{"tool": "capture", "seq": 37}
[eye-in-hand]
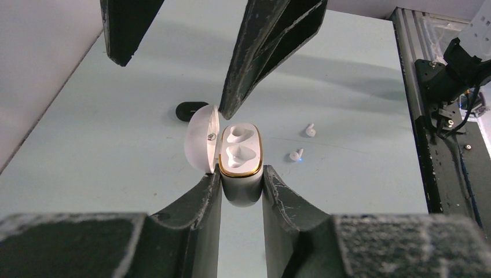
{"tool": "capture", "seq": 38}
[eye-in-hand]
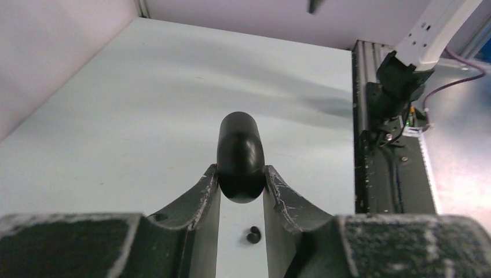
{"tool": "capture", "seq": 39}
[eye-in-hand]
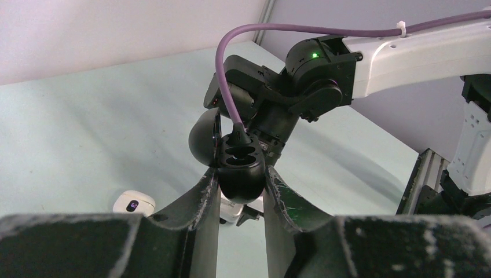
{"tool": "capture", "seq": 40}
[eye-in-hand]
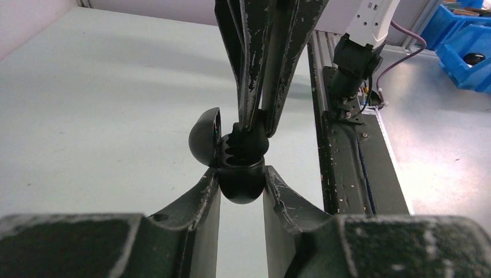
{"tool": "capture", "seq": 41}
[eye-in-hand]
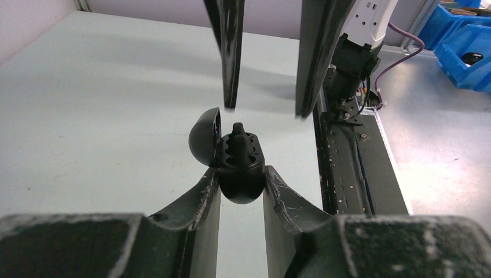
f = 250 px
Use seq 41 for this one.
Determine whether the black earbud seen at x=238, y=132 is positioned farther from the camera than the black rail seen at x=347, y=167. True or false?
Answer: False.
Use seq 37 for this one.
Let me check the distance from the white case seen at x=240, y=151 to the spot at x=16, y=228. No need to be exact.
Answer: 98 millimetres.
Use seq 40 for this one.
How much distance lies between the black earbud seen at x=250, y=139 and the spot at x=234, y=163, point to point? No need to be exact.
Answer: 15 millimetres.
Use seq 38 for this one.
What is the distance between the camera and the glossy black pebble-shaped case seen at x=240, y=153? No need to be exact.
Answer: 122 millimetres.
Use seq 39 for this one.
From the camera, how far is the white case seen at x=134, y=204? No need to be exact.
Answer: 358 millimetres.
